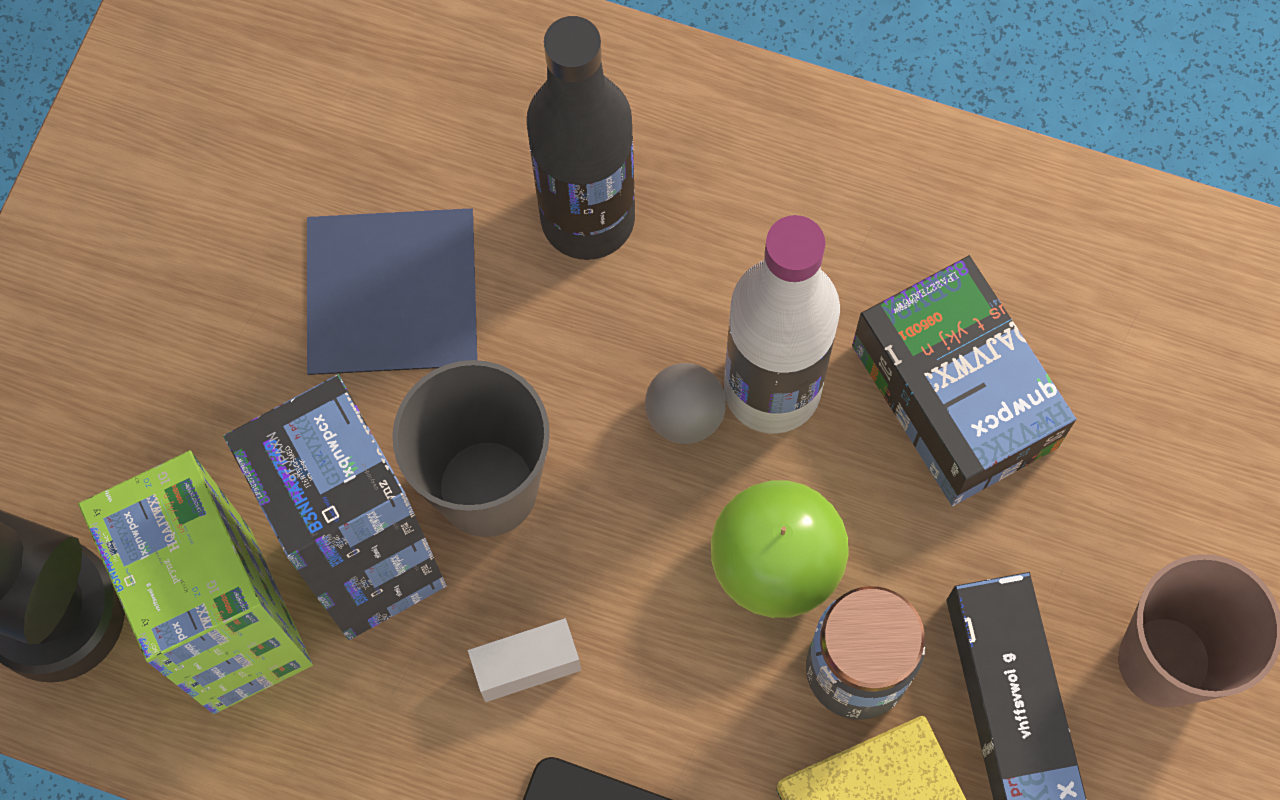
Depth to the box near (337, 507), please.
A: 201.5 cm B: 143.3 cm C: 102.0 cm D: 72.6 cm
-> C
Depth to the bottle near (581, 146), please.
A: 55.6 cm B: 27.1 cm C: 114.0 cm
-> C
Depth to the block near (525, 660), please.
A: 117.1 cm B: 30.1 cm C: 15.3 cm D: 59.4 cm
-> A
